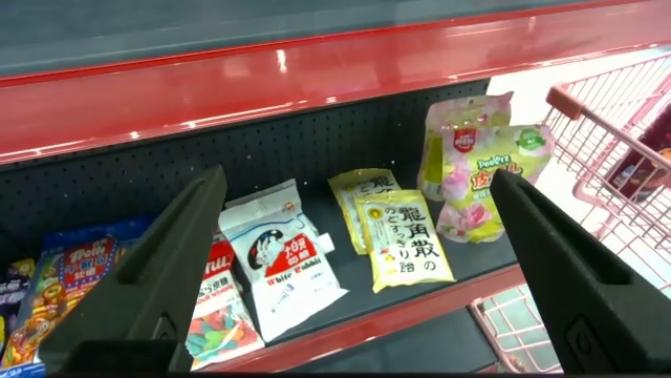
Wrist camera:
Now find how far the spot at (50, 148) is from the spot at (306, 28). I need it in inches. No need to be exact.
~6 inches
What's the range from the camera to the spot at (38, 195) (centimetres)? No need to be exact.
~53 centimetres
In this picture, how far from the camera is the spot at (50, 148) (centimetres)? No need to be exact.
~18 centimetres
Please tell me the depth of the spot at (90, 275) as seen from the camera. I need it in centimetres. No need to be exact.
~52 centimetres
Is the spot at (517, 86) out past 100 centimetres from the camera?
Nope
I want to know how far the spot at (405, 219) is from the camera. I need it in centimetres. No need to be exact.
~61 centimetres
